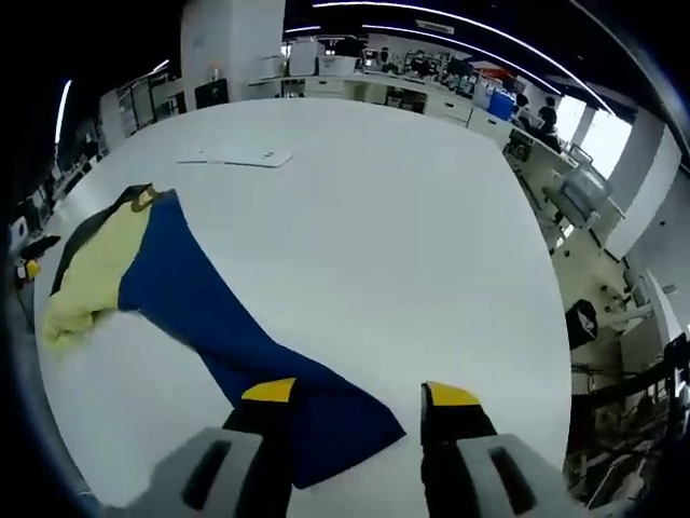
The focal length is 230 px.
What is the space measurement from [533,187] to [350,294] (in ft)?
10.664

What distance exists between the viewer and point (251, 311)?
173mm

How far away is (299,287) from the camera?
190 millimetres

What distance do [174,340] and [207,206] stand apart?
189mm

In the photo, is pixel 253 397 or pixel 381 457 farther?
pixel 381 457

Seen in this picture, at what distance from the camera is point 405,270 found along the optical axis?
0.690 feet

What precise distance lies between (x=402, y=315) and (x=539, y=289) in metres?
0.191

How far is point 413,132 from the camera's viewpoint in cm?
45.3

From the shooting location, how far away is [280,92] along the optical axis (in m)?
2.083

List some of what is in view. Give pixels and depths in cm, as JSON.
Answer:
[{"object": "blue sleeve", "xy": [216, 313], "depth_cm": 16.1}, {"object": "sheet", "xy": [237, 159], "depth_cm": 32.7}]

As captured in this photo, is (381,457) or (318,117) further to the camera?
(318,117)

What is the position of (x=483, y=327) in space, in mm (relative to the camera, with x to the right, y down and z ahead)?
(117, 46, 182)

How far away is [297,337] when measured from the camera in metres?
0.164

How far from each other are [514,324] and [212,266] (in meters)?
0.308

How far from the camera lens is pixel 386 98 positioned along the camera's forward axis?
343.6 centimetres

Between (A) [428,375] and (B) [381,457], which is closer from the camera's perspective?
(B) [381,457]

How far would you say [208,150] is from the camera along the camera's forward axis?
36.1cm

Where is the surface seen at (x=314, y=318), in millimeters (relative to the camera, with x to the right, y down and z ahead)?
(-32, 33, 173)
